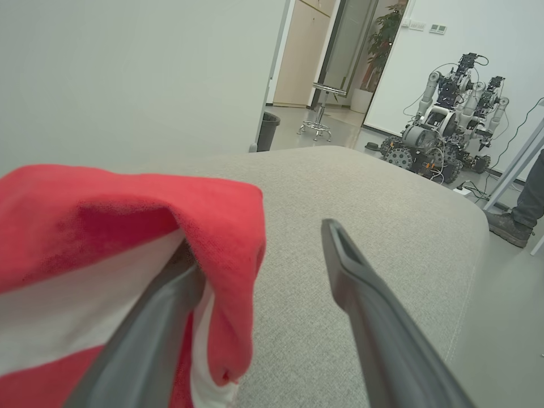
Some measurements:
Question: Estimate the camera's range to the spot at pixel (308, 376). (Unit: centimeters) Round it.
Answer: Somewhere near 21 centimeters.

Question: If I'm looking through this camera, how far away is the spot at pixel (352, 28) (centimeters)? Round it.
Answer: The spot at pixel (352, 28) sits about 361 centimeters away.

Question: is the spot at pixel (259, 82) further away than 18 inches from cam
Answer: yes

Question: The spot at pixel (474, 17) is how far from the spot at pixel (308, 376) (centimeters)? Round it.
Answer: approx 376 centimeters

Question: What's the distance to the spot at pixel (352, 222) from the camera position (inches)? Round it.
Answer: Somewhere near 17 inches.

